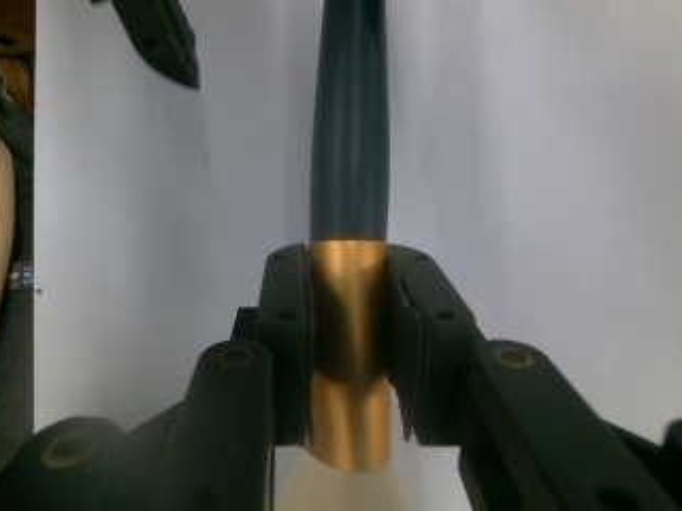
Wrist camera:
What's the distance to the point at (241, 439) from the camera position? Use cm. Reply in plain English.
Relative to the camera, the point at (241, 439) sits at a depth of 4.8 centimetres.

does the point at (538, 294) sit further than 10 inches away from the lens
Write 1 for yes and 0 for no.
0

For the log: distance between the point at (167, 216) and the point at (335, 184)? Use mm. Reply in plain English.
distance from the point at (167, 216) to the point at (335, 184) is roughly 97 millimetres

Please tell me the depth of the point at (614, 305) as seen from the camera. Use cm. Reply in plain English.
The point at (614, 305) sits 14.9 centimetres from the camera.

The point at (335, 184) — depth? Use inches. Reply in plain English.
The distance between the lens and the point at (335, 184) is 3.2 inches.

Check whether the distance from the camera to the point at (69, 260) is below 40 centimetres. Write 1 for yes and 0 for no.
1

